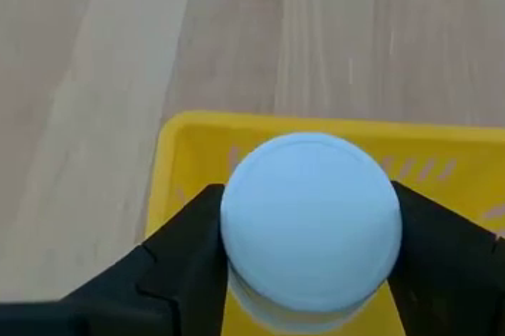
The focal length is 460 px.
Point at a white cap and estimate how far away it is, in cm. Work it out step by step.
Location: (310, 210)
Endpoints: (221, 223), (400, 223)
Size in the image = 400 - 221 = 179 px
Physical size ≈ 3.4 cm
Distance = focal length * physical size / size in the image = 460 * 3.4 / 179 = 8.7 cm
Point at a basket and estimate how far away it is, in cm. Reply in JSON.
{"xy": [474, 168], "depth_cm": 14.7}
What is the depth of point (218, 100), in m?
0.203
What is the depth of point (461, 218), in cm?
8.3
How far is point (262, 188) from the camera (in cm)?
8.8
